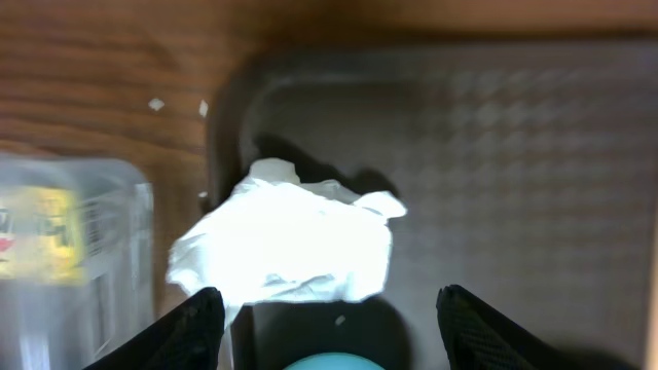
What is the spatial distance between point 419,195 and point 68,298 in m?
0.173

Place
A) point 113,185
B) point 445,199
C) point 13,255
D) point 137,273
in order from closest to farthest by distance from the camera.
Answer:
point 13,255, point 113,185, point 137,273, point 445,199

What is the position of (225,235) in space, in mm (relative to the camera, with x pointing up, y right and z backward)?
(-26, -54, -170)

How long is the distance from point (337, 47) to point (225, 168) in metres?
0.092

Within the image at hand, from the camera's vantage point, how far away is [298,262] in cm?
18.2

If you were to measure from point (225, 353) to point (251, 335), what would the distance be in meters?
0.019

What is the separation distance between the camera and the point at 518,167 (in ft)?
0.655

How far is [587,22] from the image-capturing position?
0.634 ft

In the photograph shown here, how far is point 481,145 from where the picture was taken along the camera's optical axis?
197 mm

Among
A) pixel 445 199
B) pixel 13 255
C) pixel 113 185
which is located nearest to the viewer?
pixel 13 255

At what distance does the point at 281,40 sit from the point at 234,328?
0.555 feet

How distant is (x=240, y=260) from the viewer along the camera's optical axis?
17.3cm

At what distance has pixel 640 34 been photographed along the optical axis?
19.6 centimetres

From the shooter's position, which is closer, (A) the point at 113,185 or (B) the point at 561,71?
(A) the point at 113,185

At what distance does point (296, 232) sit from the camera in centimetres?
17.5

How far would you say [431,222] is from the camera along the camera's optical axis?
0.201 m

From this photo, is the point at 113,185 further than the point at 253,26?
No

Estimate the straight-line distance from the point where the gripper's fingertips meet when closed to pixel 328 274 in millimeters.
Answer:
96

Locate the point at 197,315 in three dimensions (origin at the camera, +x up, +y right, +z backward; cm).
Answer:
(-3.0, -3.1, -7.8)

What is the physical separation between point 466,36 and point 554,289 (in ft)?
0.547

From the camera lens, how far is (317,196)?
0.169 m

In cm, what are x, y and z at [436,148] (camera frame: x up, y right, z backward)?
(2.1, 6.1, -19.6)

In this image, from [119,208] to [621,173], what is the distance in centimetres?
28.3

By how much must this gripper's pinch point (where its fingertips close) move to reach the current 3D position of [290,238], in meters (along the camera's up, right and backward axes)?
(0.005, -0.021, -0.081)

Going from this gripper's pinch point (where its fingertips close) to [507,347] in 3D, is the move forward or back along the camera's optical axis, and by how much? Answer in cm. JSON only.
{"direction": "back", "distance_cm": 3.4}

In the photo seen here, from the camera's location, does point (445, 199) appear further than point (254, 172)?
Yes

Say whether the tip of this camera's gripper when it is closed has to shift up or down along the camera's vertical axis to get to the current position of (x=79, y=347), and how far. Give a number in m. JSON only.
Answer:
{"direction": "down", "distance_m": 0.031}
